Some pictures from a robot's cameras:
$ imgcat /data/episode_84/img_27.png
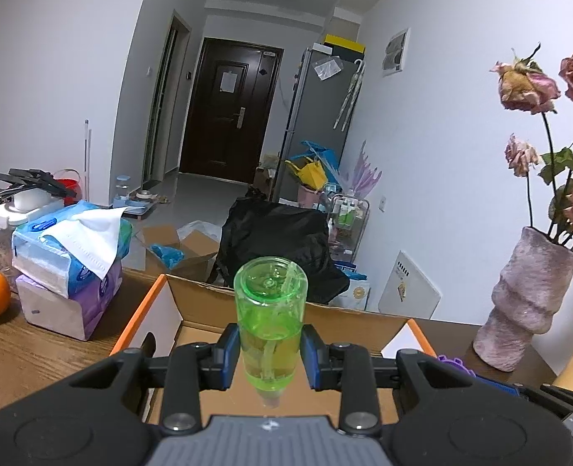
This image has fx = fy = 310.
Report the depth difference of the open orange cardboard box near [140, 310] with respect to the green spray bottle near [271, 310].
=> 0.16 metres
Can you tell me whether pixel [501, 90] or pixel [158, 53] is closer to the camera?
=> pixel [501, 90]
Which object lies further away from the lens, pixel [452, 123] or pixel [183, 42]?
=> pixel [183, 42]
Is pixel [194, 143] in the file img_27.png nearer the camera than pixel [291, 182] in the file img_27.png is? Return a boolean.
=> false
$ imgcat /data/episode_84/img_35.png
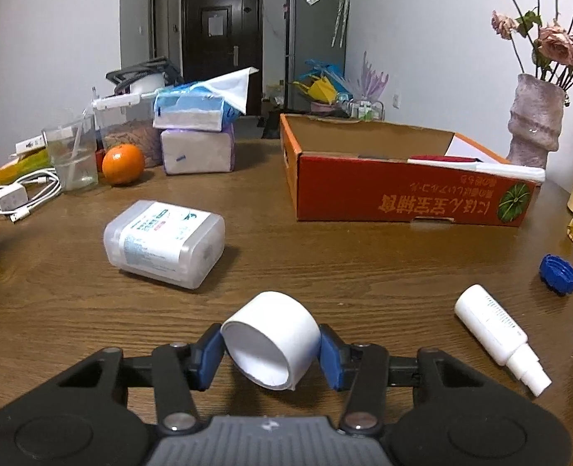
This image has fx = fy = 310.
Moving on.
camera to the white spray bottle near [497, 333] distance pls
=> 0.17 metres
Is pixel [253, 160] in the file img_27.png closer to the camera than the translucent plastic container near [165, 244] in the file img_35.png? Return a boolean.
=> false
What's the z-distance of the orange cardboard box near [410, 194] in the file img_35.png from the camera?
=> 0.31 metres
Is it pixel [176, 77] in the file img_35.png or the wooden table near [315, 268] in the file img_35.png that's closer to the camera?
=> the wooden table near [315, 268] in the file img_35.png
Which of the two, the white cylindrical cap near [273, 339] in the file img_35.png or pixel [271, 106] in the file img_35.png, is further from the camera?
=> pixel [271, 106] in the file img_35.png
